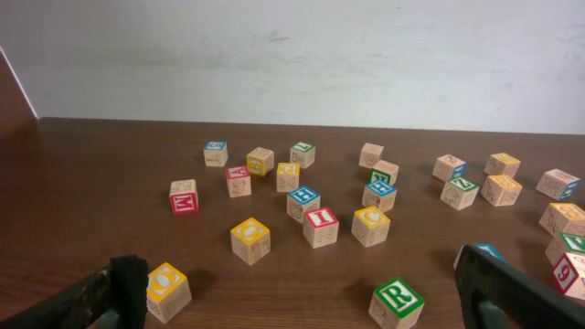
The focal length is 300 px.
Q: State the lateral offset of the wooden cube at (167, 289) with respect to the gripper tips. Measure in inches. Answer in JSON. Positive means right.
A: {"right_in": -4.1}
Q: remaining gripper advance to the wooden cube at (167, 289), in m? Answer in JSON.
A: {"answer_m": 0.104}
